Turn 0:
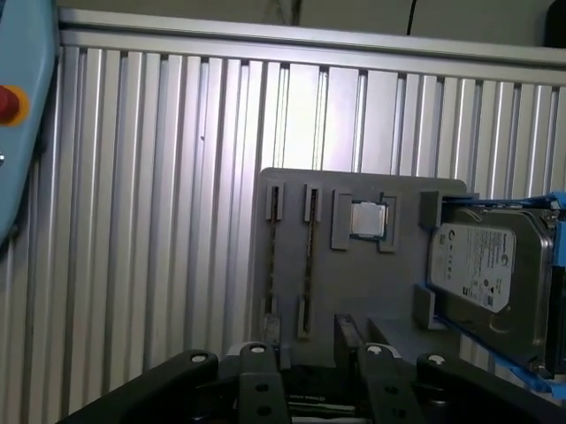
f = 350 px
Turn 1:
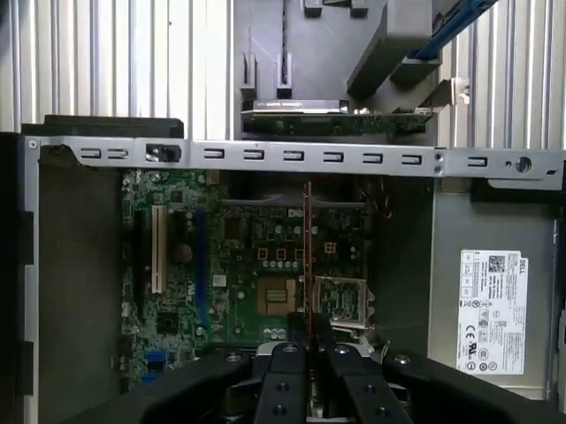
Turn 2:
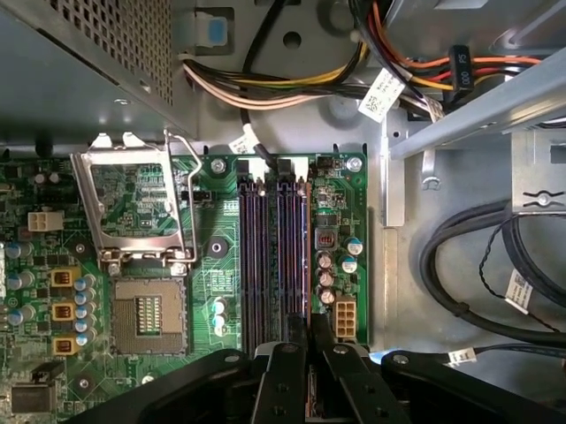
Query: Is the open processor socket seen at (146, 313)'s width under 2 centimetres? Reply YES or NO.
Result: NO.
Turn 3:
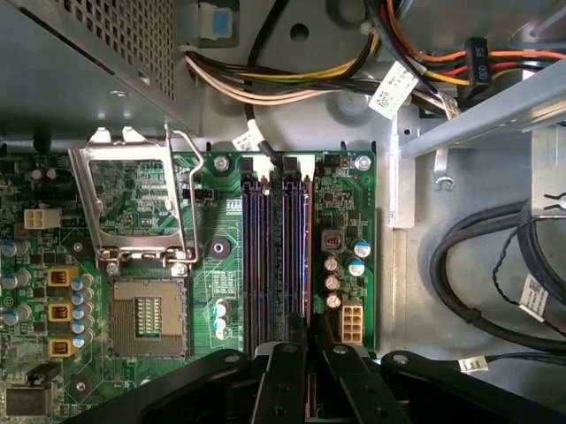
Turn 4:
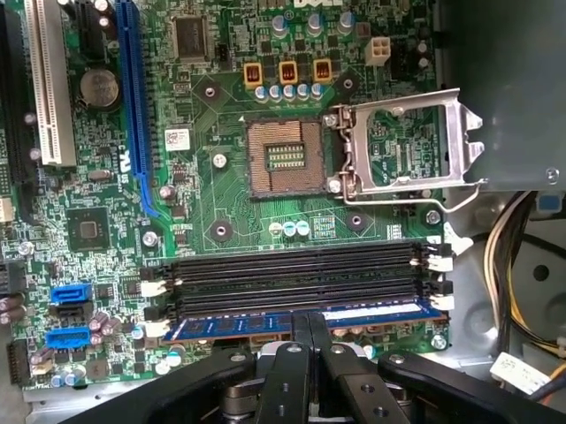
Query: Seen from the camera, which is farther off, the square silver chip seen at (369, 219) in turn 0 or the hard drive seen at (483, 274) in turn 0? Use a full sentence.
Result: Of the pair the square silver chip seen at (369, 219) in turn 0 and the hard drive seen at (483, 274) in turn 0, the one farther out is the square silver chip.
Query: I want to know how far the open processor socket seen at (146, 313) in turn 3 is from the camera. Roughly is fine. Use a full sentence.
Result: The photo places the open processor socket seen at (146, 313) in turn 3 at a depth of 18 centimetres.
